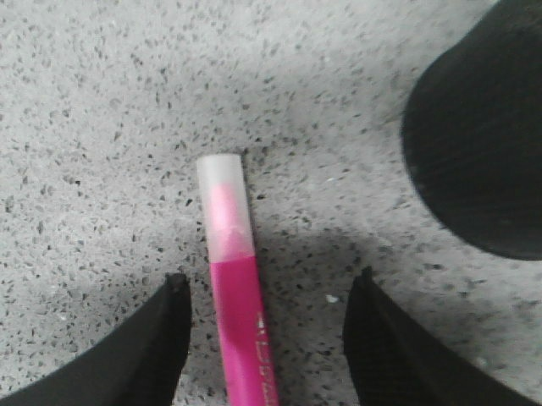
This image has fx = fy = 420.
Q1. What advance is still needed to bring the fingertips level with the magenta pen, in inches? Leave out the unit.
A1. 0.4

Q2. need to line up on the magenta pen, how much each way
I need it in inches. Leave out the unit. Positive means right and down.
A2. -0.4, +0.3

